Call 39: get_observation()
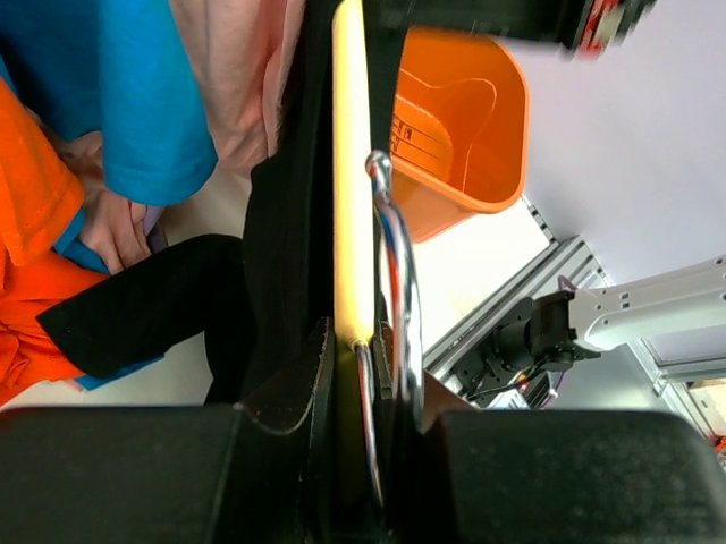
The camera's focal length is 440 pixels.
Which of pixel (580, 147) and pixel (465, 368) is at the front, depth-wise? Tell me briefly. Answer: Closer: pixel (465, 368)
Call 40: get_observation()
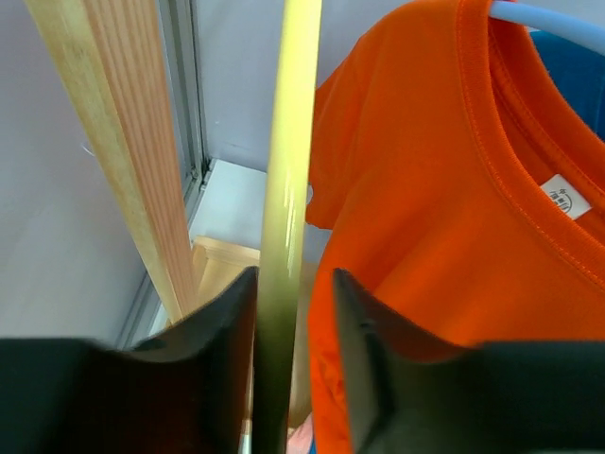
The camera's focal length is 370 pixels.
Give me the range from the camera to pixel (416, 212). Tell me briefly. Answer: Around 0.28 m.
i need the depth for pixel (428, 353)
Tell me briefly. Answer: I'd say 0.07 m.
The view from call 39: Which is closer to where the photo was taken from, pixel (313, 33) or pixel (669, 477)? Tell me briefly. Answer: Pixel (669, 477), by the look of it.
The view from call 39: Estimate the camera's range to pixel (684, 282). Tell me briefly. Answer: It's roughly 0.41 m from the lens.
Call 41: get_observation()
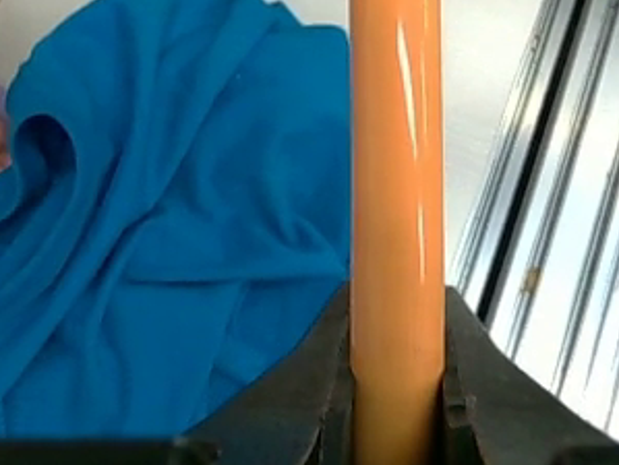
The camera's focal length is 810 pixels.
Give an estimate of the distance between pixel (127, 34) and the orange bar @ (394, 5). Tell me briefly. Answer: ~0.33 m
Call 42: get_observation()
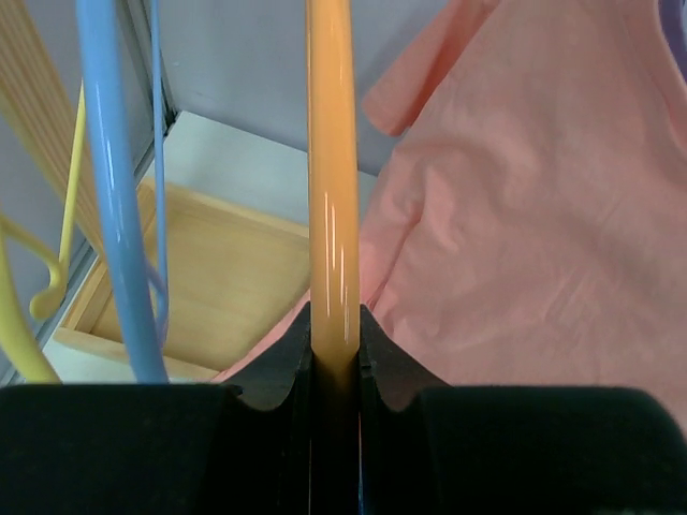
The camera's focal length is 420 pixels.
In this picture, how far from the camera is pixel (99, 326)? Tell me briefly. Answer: Roughly 0.53 m.
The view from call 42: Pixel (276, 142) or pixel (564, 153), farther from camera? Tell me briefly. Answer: Looks like pixel (276, 142).
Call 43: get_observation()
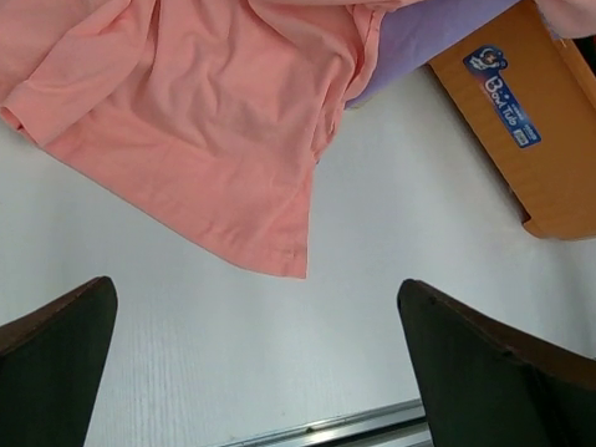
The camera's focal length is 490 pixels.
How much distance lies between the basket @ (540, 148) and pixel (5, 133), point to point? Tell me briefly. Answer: It comes to 0.52 m.
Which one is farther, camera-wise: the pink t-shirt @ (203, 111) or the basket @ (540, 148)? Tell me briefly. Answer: It would be the basket.
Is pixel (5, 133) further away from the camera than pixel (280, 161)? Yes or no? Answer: no
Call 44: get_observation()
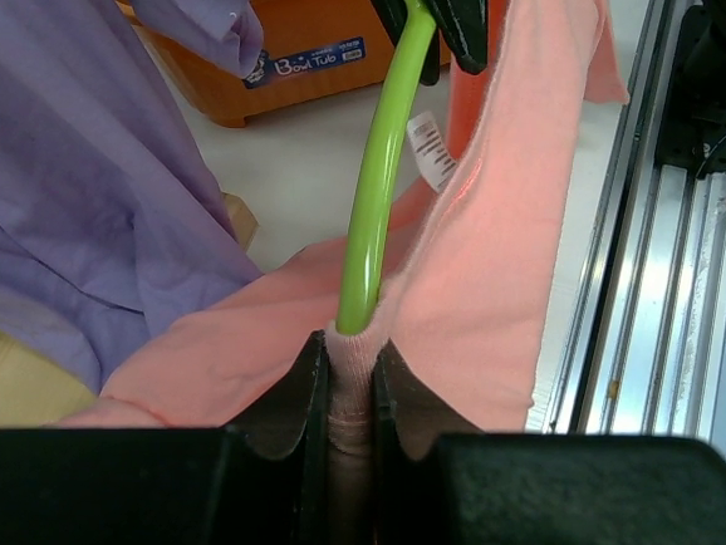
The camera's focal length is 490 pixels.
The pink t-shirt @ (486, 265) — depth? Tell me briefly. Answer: About 0.17 m.
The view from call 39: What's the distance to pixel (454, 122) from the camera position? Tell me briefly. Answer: I'd say 0.67 m.
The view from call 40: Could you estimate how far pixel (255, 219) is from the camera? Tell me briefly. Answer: Looks like 0.63 m.
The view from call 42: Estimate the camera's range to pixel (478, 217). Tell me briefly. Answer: Roughly 0.38 m.
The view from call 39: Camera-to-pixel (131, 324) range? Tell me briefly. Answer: Somewhere near 0.37 m.
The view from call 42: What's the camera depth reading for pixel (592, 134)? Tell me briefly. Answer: That's 0.27 m.
